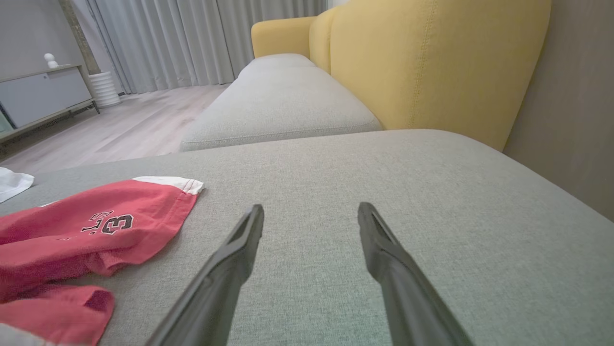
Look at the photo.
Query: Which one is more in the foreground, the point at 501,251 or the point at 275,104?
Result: The point at 501,251.
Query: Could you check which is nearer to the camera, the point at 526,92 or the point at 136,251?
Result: The point at 136,251.
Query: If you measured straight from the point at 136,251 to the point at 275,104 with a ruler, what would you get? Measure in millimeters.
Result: 594 millimetres.
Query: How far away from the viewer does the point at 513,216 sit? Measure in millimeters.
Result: 234 millimetres.
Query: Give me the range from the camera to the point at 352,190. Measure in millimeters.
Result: 276 millimetres.
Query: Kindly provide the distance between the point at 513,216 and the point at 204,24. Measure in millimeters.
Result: 3918 millimetres.
